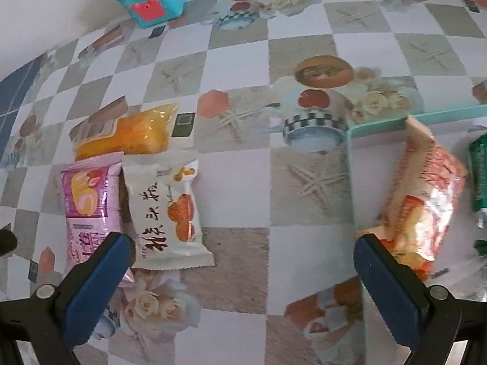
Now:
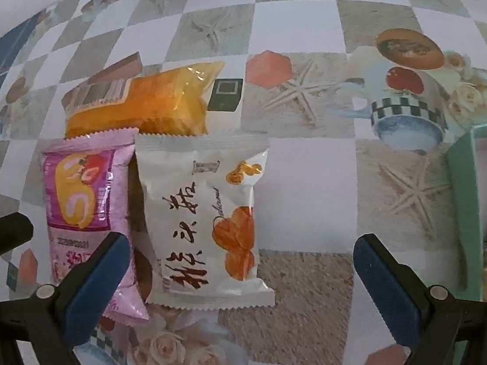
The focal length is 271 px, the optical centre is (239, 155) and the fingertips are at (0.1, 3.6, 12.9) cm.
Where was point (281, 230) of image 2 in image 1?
[217, 213]
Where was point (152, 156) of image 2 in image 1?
[132, 168]
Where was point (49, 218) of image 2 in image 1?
[67, 212]
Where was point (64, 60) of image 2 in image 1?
[68, 101]
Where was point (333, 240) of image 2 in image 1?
[253, 219]
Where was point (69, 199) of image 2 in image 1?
[80, 198]
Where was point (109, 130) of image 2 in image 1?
[105, 154]
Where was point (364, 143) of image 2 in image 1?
[277, 150]
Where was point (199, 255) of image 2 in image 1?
[161, 228]
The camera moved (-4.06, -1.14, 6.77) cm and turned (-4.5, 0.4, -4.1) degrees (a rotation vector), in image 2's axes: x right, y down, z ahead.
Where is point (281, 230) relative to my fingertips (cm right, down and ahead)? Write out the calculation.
In image 1: (217, 213)
Lens distortion: small
Without the rotation = (217, 213) rotated by (4.5, -0.4, 4.1) degrees = (212, 189)
Disparity in x = 212 - 281 = -69 px
Pixels from centre = 212 - 239 = -27 px
Depth = (focal length × move right - pixels from centre × move ahead) / disparity = (271 × (-4.06) - (-27) × 6.77) / (-69) = (-1100.26 - (-182.79)) / (-69) = -917.47 / (-69) = 13.3 cm
Right of the camera = (x - centre x) × depth / focal length = (281 - 239) × 13.3 / 271 = 2.1 cm
Down from the camera = (y - centre y) × depth / focal length = (230 - 155) × 13.3 / 271 = 3.7 cm
Offset = (right, down, depth) - fingertips = (2.1, 3.7, 13.3) - (0.1, 3.6, 12.9) = (2.0, 0.1, 0.4) cm
Between the fingers? maybe
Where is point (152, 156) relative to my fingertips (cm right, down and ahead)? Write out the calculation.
In image 1: (132, 168)
Lens distortion: too large to triangulate
Estimated depth ≈ 12.3 cm
Right of the camera ≈ -4.1 cm
Down from the camera ≈ 0.1 cm
Offset = (right, down, depth) - fingertips = (-4.1, 0.1, 12.3) - (0.1, 3.6, 12.9) = (-4.2, -3.5, -0.6) cm
Between the fingers? no
